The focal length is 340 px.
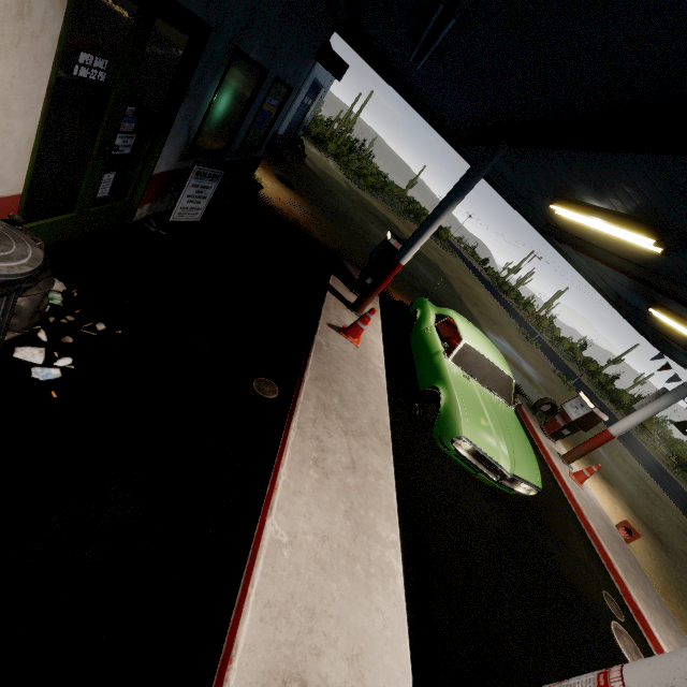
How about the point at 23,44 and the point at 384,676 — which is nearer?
the point at 23,44

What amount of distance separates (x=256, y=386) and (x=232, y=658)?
2466 mm

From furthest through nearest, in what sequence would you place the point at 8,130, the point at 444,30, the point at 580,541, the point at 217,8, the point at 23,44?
the point at 580,541
the point at 444,30
the point at 217,8
the point at 8,130
the point at 23,44

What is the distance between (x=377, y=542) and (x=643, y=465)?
21.2 metres

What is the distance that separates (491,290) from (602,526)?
125 ft

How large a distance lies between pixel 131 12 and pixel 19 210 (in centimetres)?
184

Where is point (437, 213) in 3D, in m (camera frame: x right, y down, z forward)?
(1.67, -2.32, 6.11)

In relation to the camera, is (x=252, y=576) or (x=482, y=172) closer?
(x=252, y=576)

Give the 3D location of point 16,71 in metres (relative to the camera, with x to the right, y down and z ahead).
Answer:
(-2.03, -1.69, 2.13)

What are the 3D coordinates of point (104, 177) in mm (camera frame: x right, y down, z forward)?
(-2622, -1821, 3771)

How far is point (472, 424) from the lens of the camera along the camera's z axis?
505cm

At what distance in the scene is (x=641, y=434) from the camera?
93.7 feet

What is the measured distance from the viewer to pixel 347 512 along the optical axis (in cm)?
336

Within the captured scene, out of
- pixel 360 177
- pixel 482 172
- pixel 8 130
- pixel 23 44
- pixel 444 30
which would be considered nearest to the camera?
pixel 23 44

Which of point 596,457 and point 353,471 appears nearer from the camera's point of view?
point 353,471

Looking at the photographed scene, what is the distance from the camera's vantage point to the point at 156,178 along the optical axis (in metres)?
4.62

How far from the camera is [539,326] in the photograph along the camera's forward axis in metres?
45.4

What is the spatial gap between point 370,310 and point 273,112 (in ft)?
17.9

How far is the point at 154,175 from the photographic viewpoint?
4.52 m

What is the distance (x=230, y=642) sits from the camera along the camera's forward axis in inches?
85.7

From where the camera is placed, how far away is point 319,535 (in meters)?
2.99

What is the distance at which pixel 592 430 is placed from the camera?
15.9 m

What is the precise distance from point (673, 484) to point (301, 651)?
2705 cm
